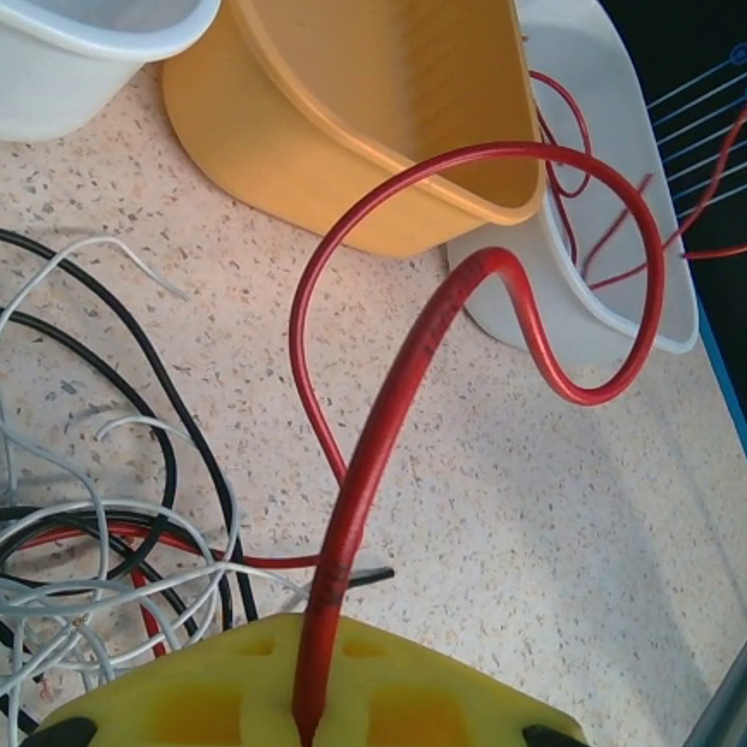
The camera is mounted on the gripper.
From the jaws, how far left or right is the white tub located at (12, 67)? left 7.2 centimeters
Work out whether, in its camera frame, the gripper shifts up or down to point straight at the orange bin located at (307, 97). up
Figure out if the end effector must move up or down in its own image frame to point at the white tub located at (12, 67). up
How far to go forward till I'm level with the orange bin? 14.9 centimeters
